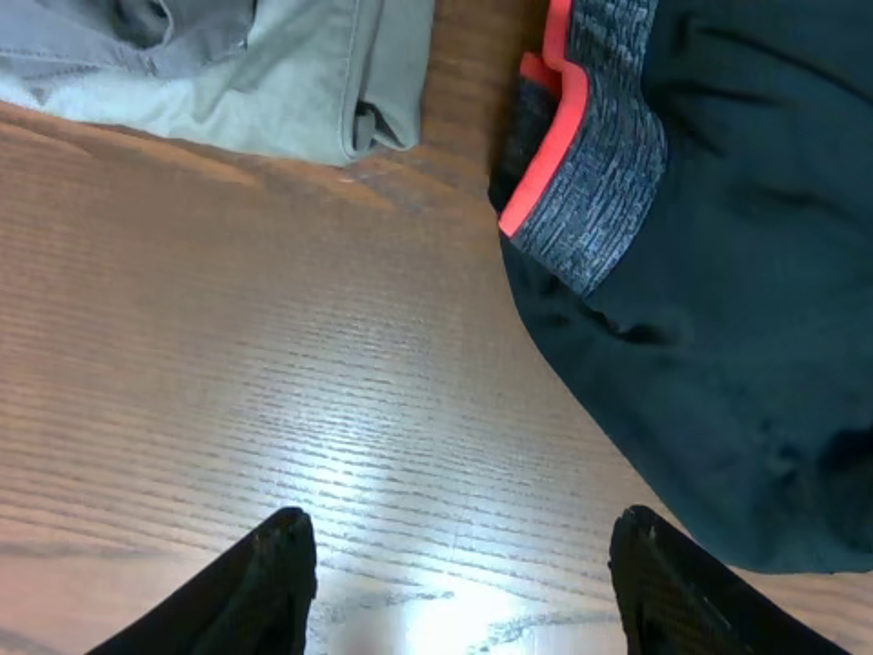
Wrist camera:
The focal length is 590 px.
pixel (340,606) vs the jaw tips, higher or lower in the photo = lower
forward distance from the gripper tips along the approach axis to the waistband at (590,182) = 16 centimetres
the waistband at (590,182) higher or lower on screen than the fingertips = higher
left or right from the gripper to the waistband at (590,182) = right
